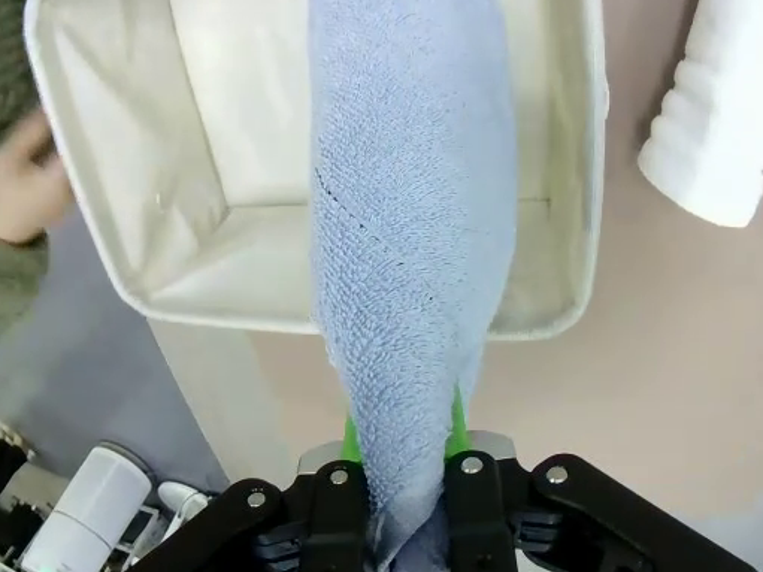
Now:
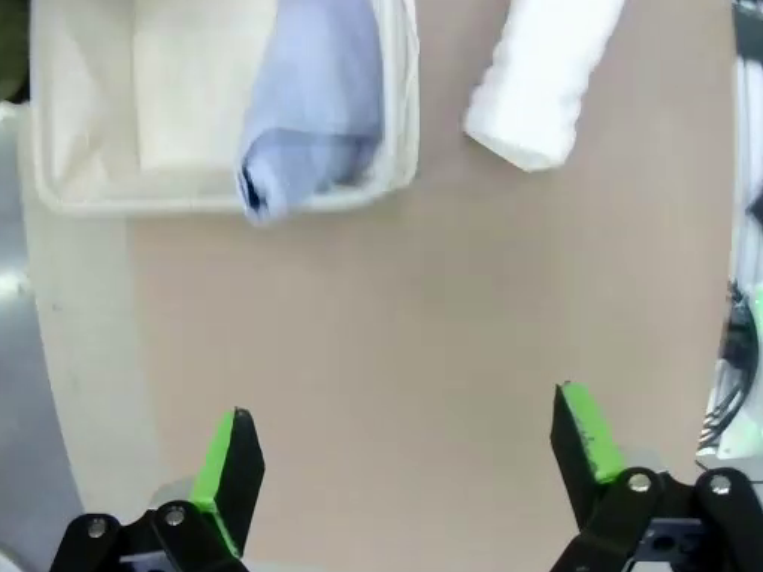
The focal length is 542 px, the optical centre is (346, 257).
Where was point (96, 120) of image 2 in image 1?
[161, 169]
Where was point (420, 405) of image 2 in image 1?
[559, 402]
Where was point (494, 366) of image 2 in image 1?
[637, 369]
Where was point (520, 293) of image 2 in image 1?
[672, 307]
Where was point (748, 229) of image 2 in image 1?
out of view
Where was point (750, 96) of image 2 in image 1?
out of view
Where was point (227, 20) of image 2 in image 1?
[305, 2]
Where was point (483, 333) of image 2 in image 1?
[629, 343]
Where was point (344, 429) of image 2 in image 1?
[481, 422]
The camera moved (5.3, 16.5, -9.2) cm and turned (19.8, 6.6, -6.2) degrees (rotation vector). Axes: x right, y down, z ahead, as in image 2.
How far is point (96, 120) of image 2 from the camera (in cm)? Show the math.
Match in image 1: (161, 169)
Lens distortion: too large to triangulate
Estimated depth ≈ 43.0 cm
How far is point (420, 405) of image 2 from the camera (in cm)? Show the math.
Match in image 1: (559, 402)
Lens distortion: too large to triangulate
Estimated depth ≈ 50.0 cm
